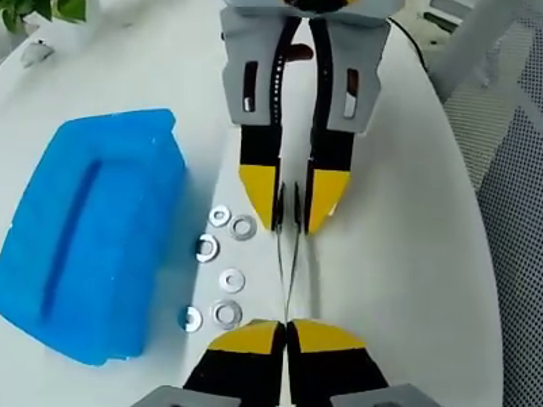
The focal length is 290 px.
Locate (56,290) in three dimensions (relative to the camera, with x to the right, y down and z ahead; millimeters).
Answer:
(-172, 71, 172)

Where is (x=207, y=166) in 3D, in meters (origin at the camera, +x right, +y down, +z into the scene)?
(-0.051, -0.029, 0.222)

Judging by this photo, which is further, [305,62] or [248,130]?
[305,62]

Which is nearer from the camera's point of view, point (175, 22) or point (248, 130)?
point (248, 130)

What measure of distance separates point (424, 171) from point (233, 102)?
15.7 cm

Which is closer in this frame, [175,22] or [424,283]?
[424,283]

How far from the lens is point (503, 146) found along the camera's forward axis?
0.214 metres

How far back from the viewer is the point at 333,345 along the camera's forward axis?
0.085 meters

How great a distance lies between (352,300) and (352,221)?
2.16 inches

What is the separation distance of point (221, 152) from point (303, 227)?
3.86 inches

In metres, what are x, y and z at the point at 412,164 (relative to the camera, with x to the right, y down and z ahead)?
(0.112, -0.031, 0.208)

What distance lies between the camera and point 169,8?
0.435m

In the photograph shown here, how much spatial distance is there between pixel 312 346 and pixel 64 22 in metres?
0.649

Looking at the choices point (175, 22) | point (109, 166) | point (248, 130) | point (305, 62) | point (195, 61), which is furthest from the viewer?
point (175, 22)

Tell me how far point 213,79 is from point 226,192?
0.150m

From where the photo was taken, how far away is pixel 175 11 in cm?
42.2

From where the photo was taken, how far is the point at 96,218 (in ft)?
0.667

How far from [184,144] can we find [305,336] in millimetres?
194

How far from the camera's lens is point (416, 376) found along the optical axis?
131 millimetres

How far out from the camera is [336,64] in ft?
0.422

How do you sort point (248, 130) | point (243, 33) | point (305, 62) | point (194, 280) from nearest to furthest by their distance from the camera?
point (243, 33) → point (248, 130) → point (194, 280) → point (305, 62)

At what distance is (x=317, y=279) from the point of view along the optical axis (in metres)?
0.171

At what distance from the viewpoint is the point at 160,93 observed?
0.281m
